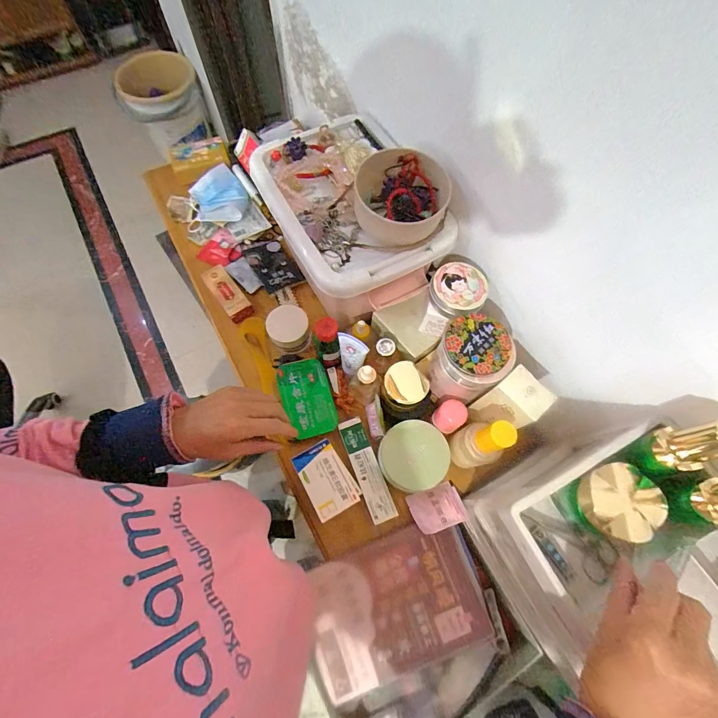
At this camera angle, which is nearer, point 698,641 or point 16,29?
point 698,641

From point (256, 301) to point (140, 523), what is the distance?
39.0 cm

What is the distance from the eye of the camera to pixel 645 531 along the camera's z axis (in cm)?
29.7

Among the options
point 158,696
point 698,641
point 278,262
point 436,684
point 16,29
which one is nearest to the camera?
point 158,696

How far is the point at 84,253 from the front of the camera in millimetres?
1674

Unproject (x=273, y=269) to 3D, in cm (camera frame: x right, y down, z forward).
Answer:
(-14.2, -14.9, 59.1)

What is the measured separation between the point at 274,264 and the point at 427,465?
1.304 ft

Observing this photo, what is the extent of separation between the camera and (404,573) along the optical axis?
445 mm

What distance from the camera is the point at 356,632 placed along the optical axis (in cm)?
42.2

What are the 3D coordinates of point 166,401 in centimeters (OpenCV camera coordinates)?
(-19.6, 4.3, 36.1)

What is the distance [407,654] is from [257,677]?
0.873 feet

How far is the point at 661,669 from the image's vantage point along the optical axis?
0.208 metres

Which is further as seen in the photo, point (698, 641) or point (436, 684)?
point (436, 684)

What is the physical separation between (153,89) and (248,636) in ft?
6.151

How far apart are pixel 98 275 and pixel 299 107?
1405mm

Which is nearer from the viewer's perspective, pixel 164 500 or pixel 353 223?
pixel 164 500

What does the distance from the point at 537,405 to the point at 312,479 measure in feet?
0.896

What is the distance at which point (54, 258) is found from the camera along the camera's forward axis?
1683 mm

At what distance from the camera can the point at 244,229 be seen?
62.6cm

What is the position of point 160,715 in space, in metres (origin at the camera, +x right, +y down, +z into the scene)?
(-0.097, 0.174, 0.174)

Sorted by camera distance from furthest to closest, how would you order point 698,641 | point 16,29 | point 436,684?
1. point 16,29
2. point 436,684
3. point 698,641

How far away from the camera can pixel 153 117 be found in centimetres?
151.6

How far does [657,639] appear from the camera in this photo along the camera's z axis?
21.5 cm
